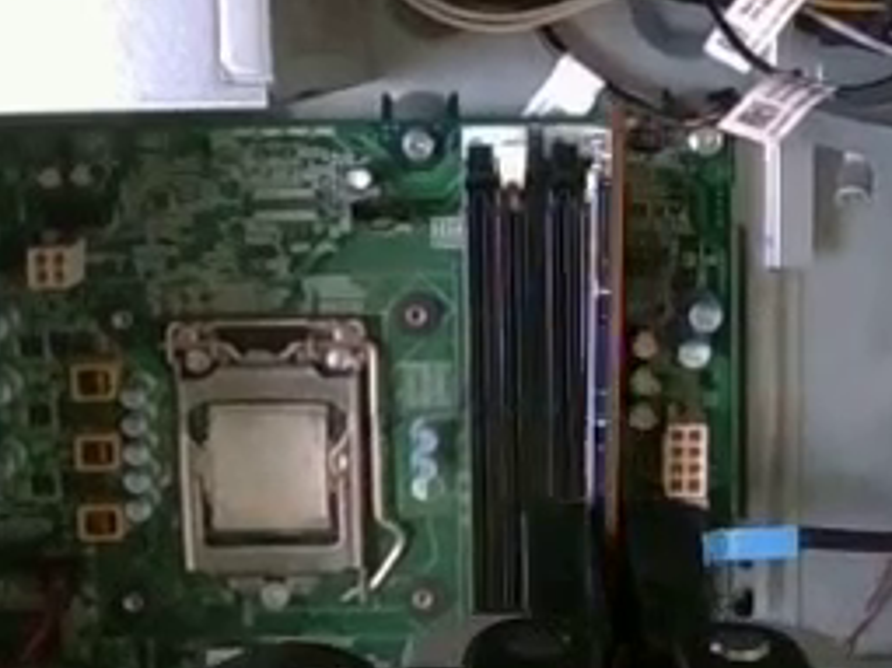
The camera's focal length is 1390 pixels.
(1) Any idea how wide the CPU socket at pixel (271, 389) is?
A: 89 mm
B: 48 mm
C: 26 mm
Solution: B
